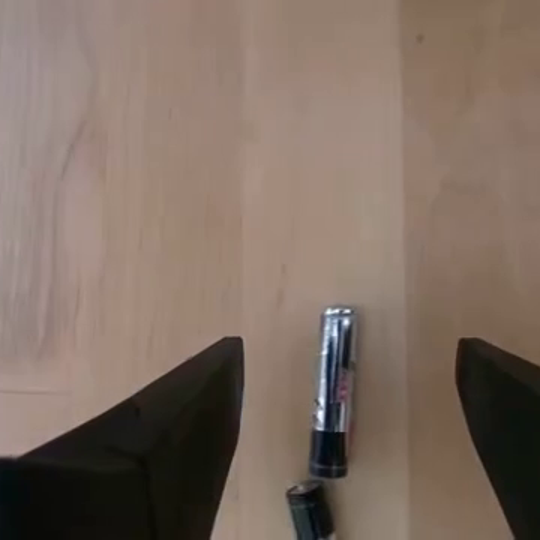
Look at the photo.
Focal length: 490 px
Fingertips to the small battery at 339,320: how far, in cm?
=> I estimate 2.2 centimetres.
